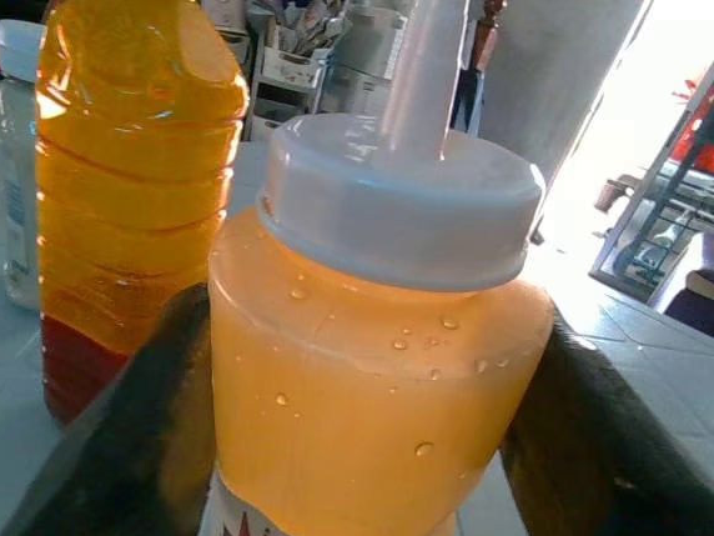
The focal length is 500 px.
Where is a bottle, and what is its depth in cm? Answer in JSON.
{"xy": [144, 90], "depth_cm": 13.5}
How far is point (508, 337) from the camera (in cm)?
6.4
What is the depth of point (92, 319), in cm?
16.8
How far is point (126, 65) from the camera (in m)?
0.134
